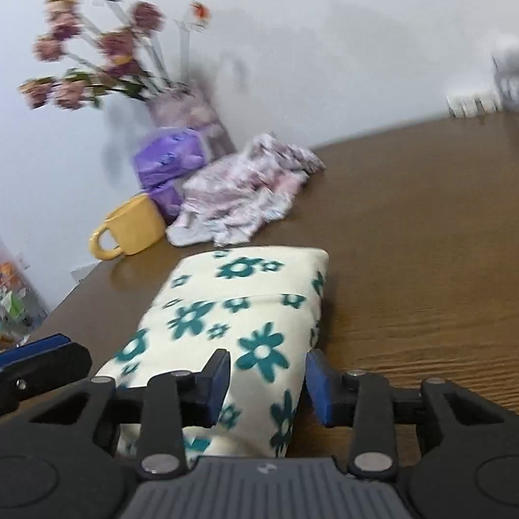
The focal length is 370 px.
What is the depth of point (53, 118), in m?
0.942
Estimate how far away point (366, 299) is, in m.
0.270
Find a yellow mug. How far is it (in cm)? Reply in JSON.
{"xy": [137, 224], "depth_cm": 59.6}
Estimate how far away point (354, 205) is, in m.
0.415
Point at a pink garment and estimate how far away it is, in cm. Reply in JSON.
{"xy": [243, 191], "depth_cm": 49.1}
